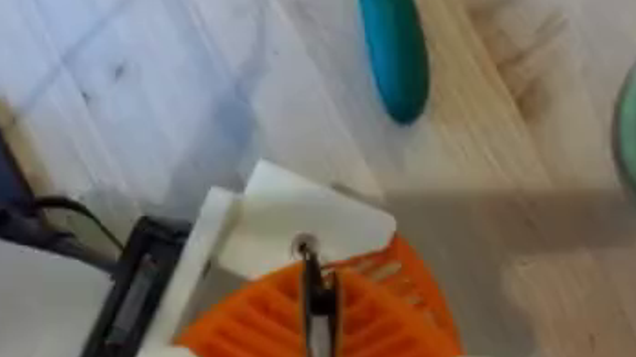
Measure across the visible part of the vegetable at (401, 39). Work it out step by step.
Physical span ≈ 3.3 cm
Edge pixels: (365, 48), (424, 34)
Span in the image = sqrt((424 - 365)^2 + (48 - 34)^2) = 61 px
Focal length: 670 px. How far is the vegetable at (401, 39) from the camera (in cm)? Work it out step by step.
Depth = focal length * physical span / span in the image = 670 * 3.3 / 61 = 36.2 cm
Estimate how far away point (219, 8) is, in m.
0.404
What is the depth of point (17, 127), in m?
0.427
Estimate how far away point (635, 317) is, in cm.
38.4
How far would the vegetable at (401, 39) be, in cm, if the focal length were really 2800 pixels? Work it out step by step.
Depth = focal length * physical span / span in the image = 2800 * 3.3 / 61 = 151.5 cm
